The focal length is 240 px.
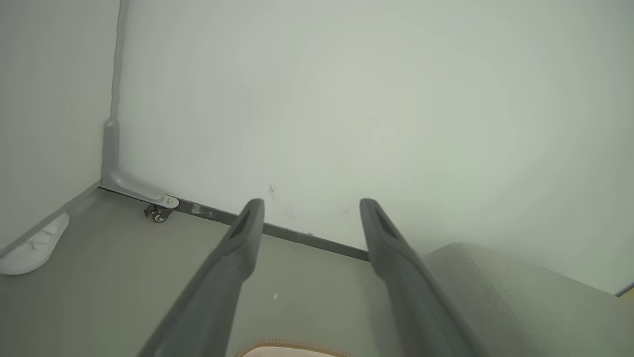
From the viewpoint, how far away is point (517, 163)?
76.0 centimetres

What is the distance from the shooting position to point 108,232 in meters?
0.592

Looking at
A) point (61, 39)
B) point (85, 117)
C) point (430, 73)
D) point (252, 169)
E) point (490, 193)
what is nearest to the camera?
point (61, 39)

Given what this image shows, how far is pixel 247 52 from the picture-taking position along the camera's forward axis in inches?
22.57

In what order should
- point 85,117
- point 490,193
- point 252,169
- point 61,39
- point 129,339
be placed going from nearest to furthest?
point 61,39
point 129,339
point 85,117
point 252,169
point 490,193

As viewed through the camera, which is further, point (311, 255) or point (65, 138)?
point (311, 255)

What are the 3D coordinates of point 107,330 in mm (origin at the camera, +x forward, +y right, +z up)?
(429, -394, -300)

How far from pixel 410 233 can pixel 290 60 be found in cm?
71.1

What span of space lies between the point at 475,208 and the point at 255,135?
78.0cm

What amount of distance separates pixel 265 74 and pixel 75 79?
14.83 inches

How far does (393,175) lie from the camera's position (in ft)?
2.499

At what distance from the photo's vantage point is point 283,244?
32.51 inches

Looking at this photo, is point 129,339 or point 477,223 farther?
point 477,223

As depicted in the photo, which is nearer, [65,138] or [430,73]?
[65,138]

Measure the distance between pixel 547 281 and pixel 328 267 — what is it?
59.5 cm

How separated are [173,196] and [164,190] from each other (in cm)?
3.1

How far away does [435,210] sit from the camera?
0.842 metres

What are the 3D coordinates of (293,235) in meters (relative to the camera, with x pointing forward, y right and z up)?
(0.846, -0.080, -0.224)

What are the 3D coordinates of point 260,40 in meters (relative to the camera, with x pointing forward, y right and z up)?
(0.565, -0.132, 0.308)

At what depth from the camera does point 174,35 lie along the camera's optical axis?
1.782 feet

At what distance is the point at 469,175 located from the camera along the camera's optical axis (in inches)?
30.60

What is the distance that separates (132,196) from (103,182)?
7.9 cm

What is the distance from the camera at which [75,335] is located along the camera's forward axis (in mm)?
401
